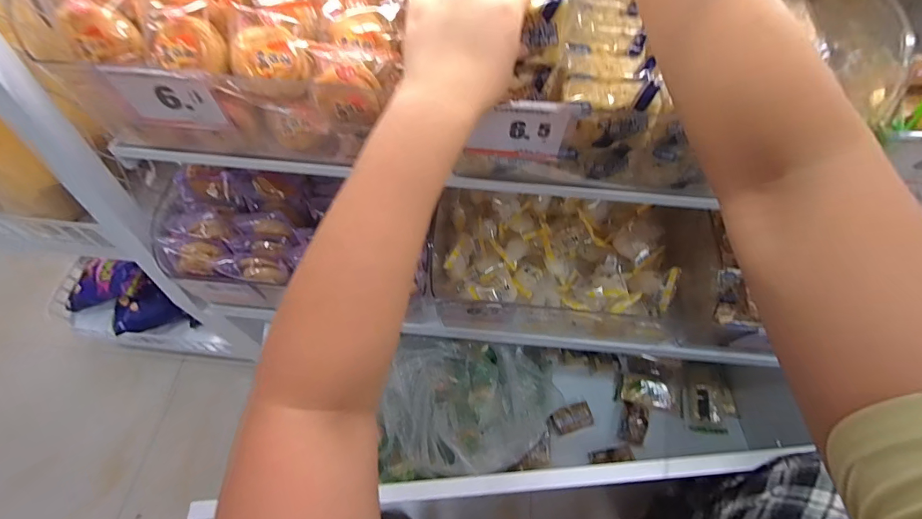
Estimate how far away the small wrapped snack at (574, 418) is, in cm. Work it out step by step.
Edges: (550, 426), (591, 412)
True span ≈ 8.8 cm
Span in pixels = √((591 - 550)² + (426 - 412)²) = 43 px
Focal length ≈ 430 px
Distance from the camera = focal length · true span / span in pixels = 430 · 8.8 / 43 = 88.0 cm
